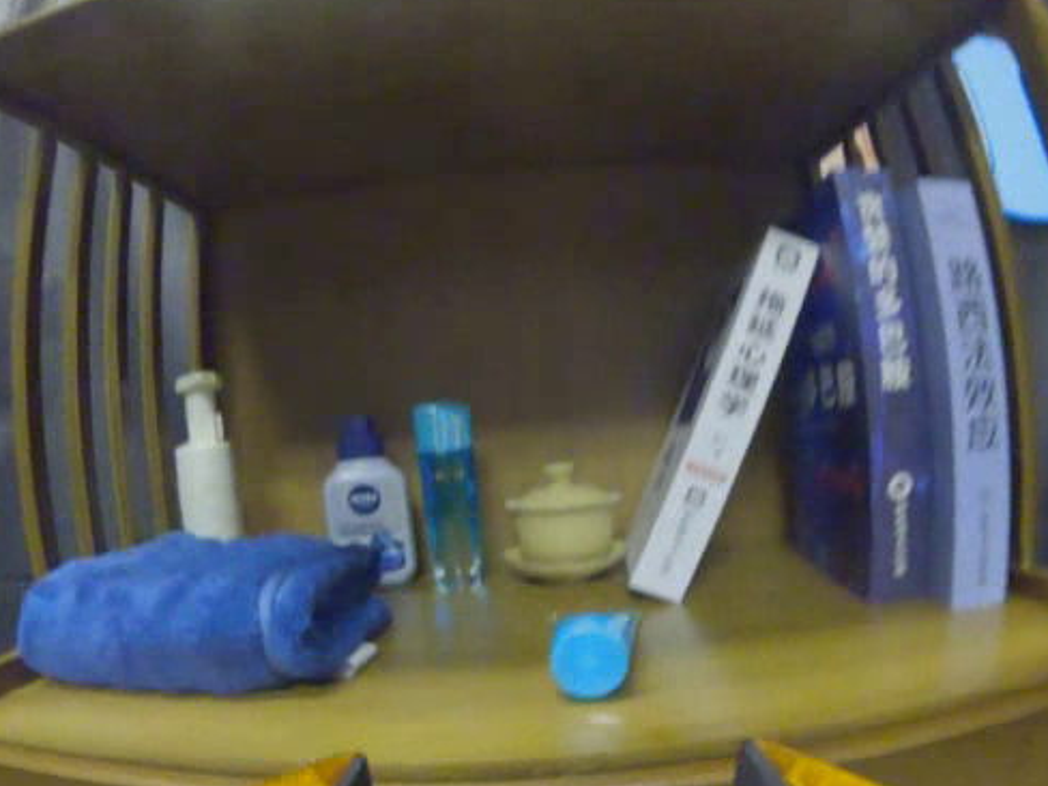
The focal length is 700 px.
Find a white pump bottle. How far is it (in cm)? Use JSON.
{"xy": [209, 460], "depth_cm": 45.6}
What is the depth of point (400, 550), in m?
0.50
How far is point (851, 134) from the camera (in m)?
0.46
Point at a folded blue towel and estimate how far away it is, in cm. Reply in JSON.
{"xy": [202, 610], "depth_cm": 27.1}
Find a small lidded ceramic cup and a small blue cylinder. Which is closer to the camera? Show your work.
Small lidded ceramic cup: pixel (563, 522), depth ≈ 46.6 cm
Small blue cylinder: pixel (589, 649), depth ≈ 26.7 cm
Depths: 26.7 < 46.6
Closer to the camera: small blue cylinder
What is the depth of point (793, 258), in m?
0.39
